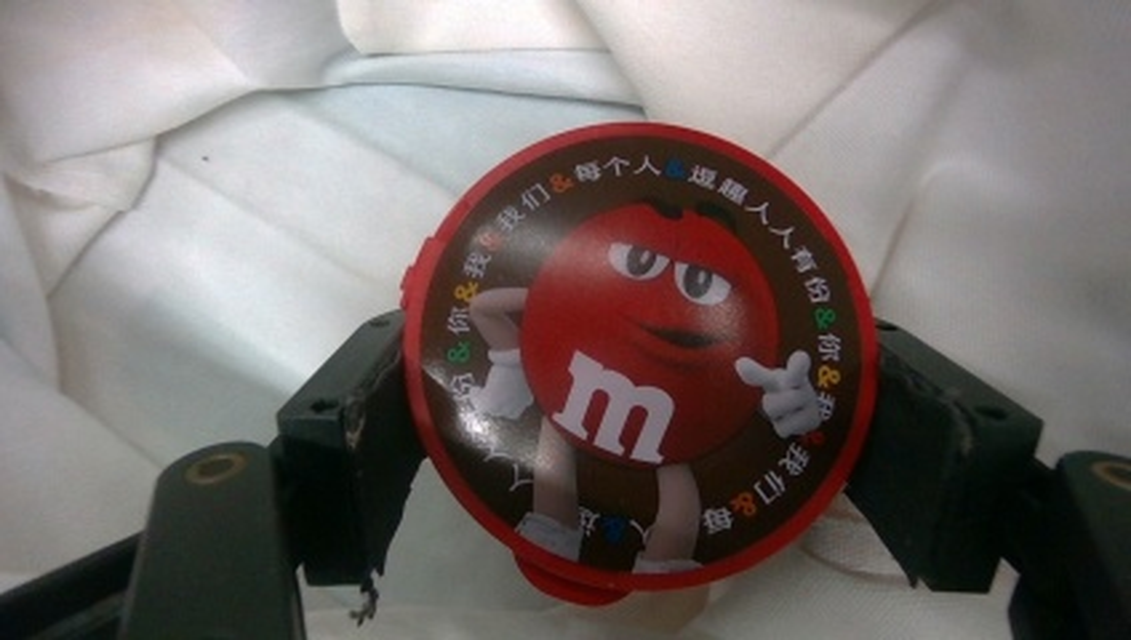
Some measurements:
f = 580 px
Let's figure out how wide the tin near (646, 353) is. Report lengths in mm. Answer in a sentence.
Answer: The tin near (646, 353) is approximately 66 mm in width.
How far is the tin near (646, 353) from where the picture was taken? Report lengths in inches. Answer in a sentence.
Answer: The tin near (646, 353) is at a depth of 3.2 in.
